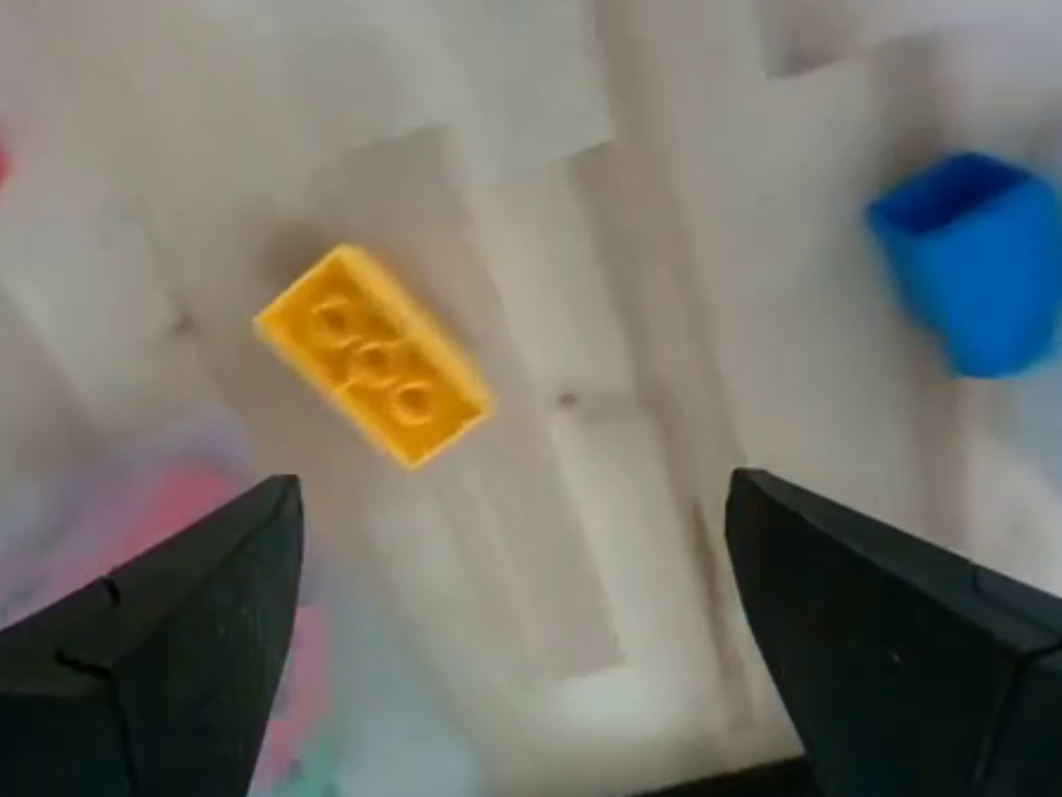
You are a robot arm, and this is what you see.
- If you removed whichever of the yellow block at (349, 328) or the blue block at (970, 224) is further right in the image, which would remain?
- the yellow block
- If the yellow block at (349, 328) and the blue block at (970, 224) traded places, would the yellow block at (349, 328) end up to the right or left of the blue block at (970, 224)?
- right
